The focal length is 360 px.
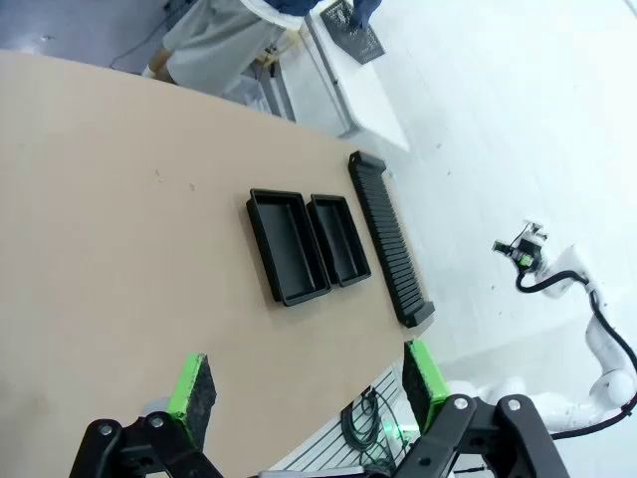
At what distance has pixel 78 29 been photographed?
1273mm

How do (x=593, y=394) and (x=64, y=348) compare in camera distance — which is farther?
(x=593, y=394)

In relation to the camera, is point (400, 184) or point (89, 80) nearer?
point (89, 80)

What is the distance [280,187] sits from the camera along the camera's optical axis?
659 millimetres

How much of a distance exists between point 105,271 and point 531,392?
2.09m

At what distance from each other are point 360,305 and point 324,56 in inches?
39.06

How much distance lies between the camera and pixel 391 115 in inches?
62.99

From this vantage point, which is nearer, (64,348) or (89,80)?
(64,348)

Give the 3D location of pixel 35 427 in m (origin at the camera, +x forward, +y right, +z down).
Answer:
(0.220, -0.255, 0.167)

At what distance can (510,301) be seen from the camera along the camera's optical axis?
1733 mm

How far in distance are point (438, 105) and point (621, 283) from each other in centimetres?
142.6

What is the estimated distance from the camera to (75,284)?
0.31m

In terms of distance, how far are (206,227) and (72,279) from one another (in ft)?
0.69

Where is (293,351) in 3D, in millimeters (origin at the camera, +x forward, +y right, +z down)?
(542, -38, 167)

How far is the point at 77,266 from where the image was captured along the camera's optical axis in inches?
12.42

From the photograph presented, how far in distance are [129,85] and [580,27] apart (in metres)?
2.18

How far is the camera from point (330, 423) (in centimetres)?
76.4

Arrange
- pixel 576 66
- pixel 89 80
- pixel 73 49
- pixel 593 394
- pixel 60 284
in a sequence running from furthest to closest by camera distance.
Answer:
pixel 576 66
pixel 73 49
pixel 593 394
pixel 89 80
pixel 60 284

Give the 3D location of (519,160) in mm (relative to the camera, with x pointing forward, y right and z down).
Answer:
(1665, 1069, -439)

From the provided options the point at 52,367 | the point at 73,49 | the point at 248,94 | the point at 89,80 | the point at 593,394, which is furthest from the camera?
the point at 248,94

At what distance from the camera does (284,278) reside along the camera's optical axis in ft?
1.91

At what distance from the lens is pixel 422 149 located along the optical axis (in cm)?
199.4

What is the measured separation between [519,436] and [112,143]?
0.48m
